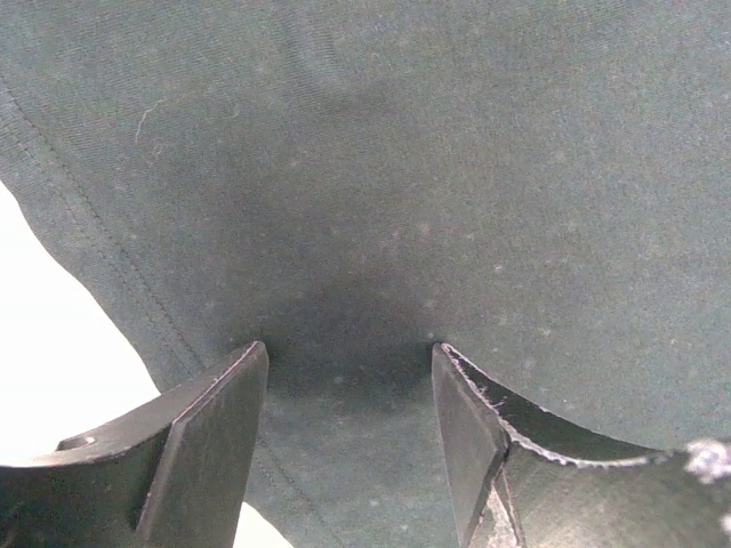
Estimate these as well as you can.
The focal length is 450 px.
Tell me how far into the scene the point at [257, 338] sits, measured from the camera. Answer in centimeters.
Estimated at 14.9 cm.
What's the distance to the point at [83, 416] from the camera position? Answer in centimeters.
Close to 15.9 cm.
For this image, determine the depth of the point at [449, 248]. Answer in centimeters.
It's roughly 13.9 cm from the lens.
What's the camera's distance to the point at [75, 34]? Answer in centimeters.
11.3 cm or so.
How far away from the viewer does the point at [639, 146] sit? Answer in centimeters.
Depth: 12.9 cm.
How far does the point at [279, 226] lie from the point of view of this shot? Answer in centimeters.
The depth is 13.4 cm.
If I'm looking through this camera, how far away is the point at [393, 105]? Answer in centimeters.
I'd say 12.2 cm.
